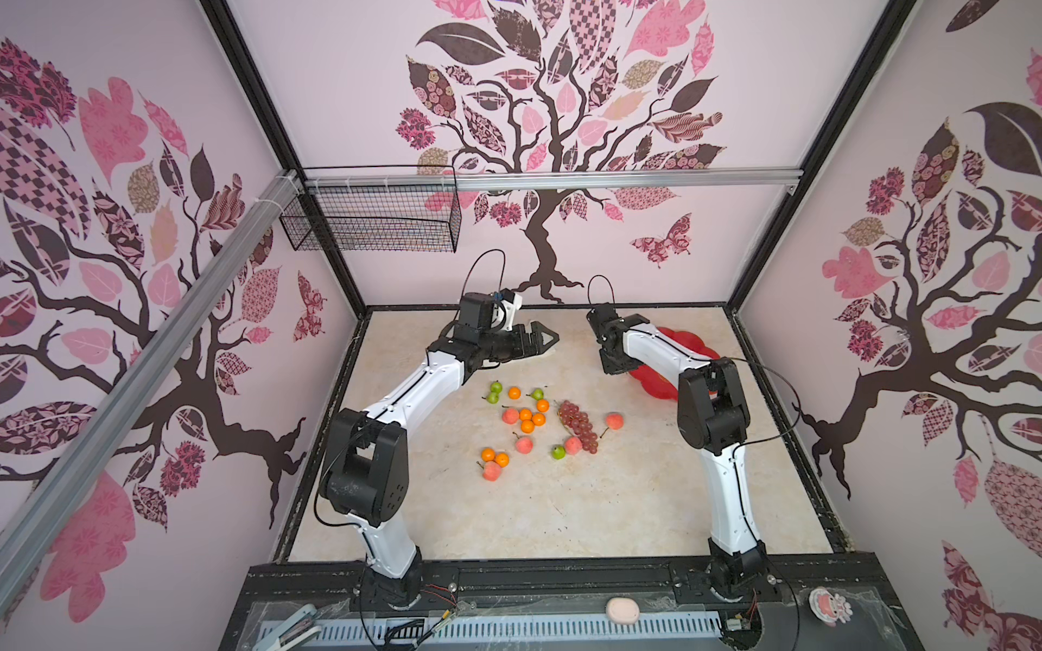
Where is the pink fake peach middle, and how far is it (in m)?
(523, 445), 0.906 m
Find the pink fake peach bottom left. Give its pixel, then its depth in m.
(491, 471), 0.867 m
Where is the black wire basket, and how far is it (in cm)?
(316, 223), 97.2 cm
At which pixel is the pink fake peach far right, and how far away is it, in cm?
(614, 421), 94.5 cm
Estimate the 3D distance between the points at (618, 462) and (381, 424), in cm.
60.4
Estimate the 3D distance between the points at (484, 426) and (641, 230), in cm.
68.0
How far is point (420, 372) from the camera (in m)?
0.588
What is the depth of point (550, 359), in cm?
110.7
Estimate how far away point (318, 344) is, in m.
1.044
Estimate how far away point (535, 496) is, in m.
0.873
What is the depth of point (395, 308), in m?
1.265
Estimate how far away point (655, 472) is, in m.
0.901
